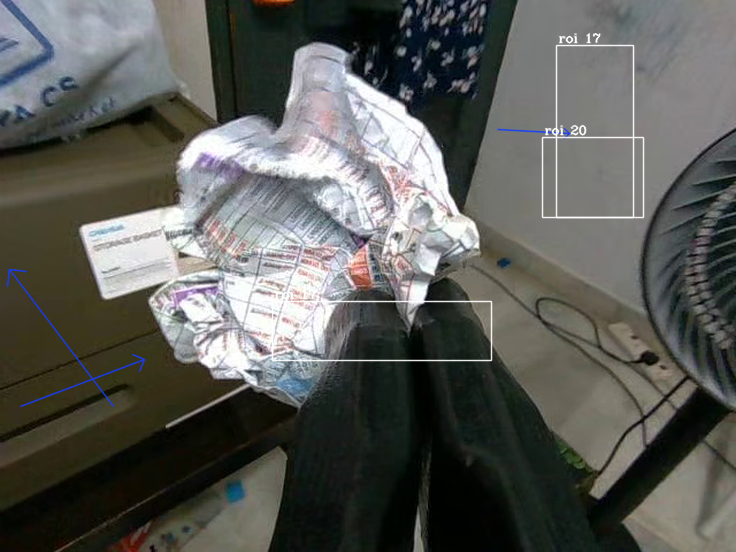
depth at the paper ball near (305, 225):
11.2 cm
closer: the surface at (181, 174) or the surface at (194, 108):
the surface at (181, 174)
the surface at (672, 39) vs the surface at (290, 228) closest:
the surface at (290, 228)
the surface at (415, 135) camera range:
10.6 cm
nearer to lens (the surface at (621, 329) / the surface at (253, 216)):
the surface at (253, 216)
